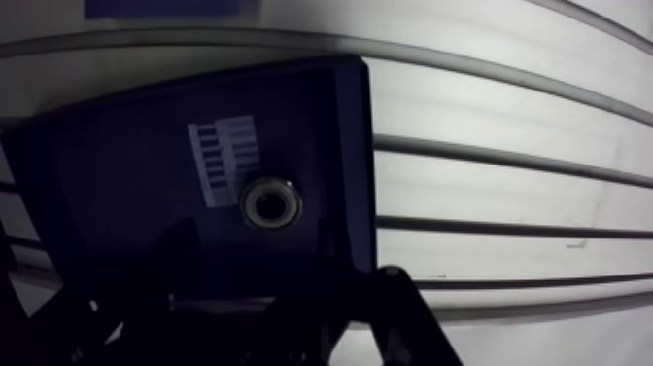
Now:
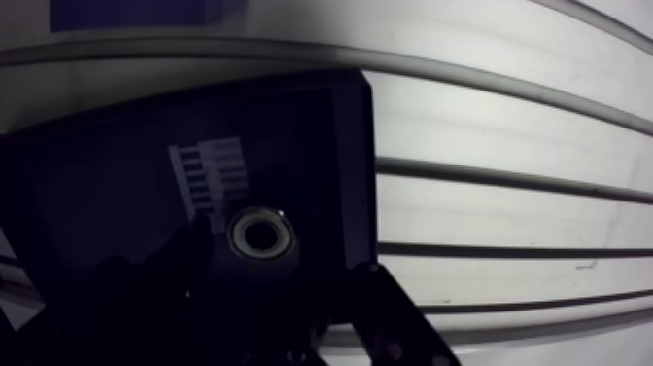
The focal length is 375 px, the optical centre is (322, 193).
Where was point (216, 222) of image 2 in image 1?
[229, 194]
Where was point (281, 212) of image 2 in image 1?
[289, 183]
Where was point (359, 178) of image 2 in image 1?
[359, 149]
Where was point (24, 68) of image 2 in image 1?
[52, 55]
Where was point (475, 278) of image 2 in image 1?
[469, 254]
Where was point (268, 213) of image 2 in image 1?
[277, 184]
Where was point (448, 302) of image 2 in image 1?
[444, 277]
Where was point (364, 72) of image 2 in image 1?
[363, 58]
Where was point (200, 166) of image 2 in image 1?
[216, 143]
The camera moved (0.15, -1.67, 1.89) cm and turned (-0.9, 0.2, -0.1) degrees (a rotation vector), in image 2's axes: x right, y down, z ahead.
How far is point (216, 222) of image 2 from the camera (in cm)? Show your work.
In image 1: (229, 194)
Lens distortion: small
With the camera's turn undone = (229, 194) rotated by (0.9, -0.2, 0.1) degrees = (228, 188)
Disparity in y = 188 - 222 = -34 px
Pixels from centre = 188 - 193 = -5 px
Depth = (focal length × move down - pixels from centre × move ahead) / disparity = (375 × (-1.67) - (-5) × 1.89) / (-34) = (-626.25 - (-9.45)) / (-34) = -616.8 / (-34) = 18.1 cm
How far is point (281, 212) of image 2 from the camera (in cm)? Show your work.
In image 1: (289, 183)
Lens distortion: small
With the camera's turn undone = (289, 183) rotated by (0.9, -0.2, 0.1) degrees = (288, 177)
Disparity in y = 177 - 212 = -35 px
Pixels from centre = 177 - 193 = -16 px
Depth = (focal length × move down - pixels from centre × move ahead) / disparity = (375 × (-1.67) - (-16) × 1.89) / (-35) = (-626.25 - (-30.24)) / (-35) = -596.01 / (-35) = 17.0 cm
